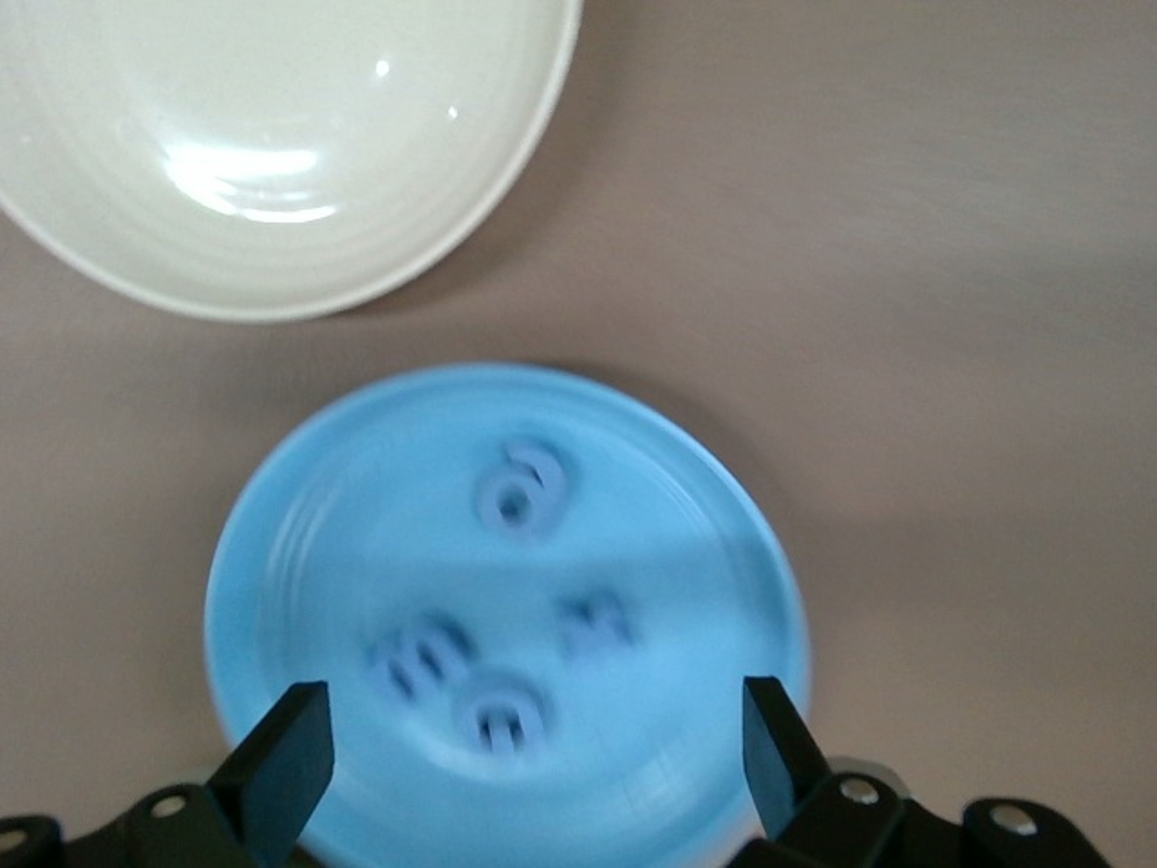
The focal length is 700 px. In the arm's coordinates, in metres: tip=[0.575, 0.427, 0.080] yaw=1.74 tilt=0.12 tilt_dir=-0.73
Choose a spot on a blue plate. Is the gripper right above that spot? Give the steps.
Blue plate: pixel (528, 583)
Going straight down, the gripper lands at: (570, 566)
Offset right in the picture ≈ -0.014 m
Offset up in the picture ≈ -0.007 m
Picture right, in the arm's axes = (cos(yaw), sin(yaw)) = (cos(1.74), sin(1.74)) = (-0.168, 0.986)
Picture up, in the arm's axes = (-sin(yaw), cos(yaw)) = (-0.986, -0.168)
Move = offset right × picture right + offset up × picture up = -0.014 × (-0.168, 0.986) + (-0.007) × (-0.986, -0.168) = (0.009, -0.013) m
Goal = tip + move = (0.575, 0.427) + (0.009, -0.013) = (0.584, 0.414) m
Length of the move = √(0.009² + (-0.013)²) = 0.016 m
Lined up (within 0.02 m)? 0.016 < 0.02, so yes
